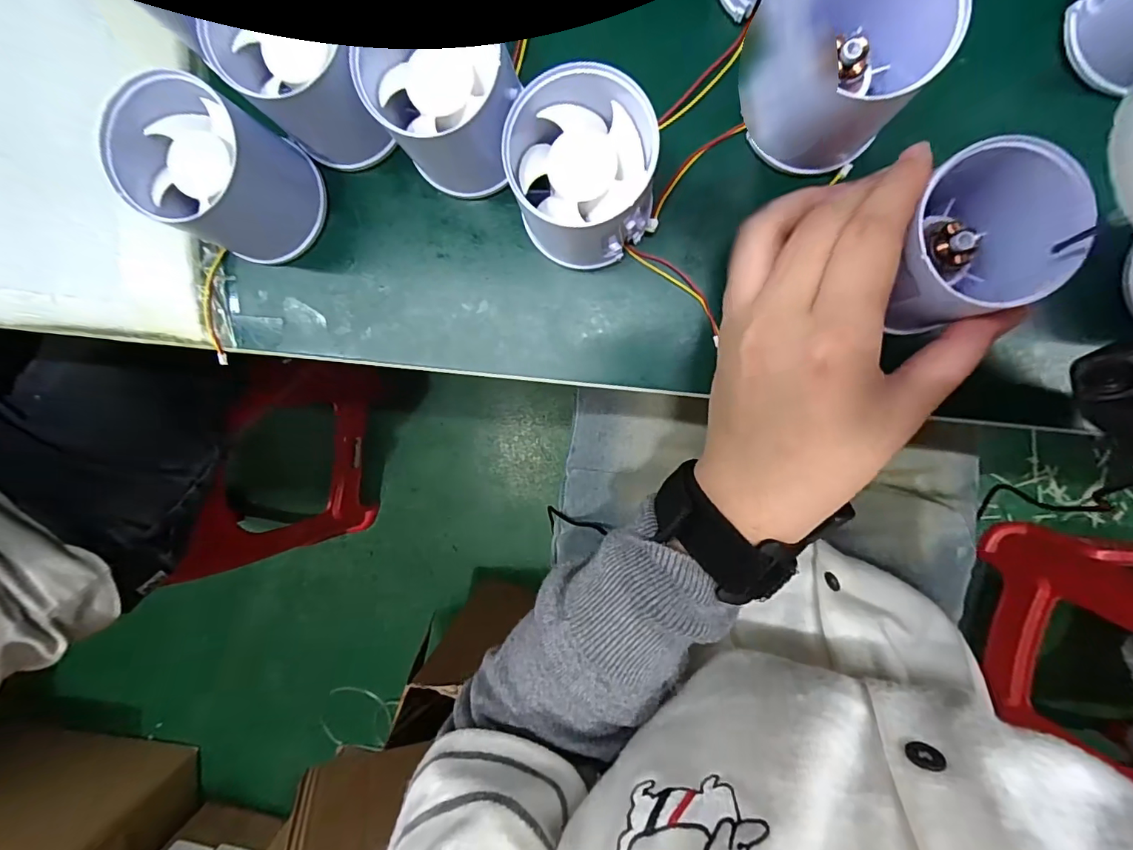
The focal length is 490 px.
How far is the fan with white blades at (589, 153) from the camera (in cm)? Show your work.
Endpoints: (580, 61), (580, 270)
Actual size ≈ 7.8 cm
Size in the image = 270 - 61 = 209 px
Distance from the camera = focal length · actual size / size in the image = 490 · 7.8 / 209 = 18.3 cm
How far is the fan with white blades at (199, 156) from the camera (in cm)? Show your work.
Endpoints: (107, 100), (315, 241)
Actual size ≈ 10.0 cm
Size in the image = √((315 - 107)² + (241 - 100)²) = 251 px
Distance from the camera = focal length · actual size / size in the image = 490 · 10.0 / 251 = 19.5 cm
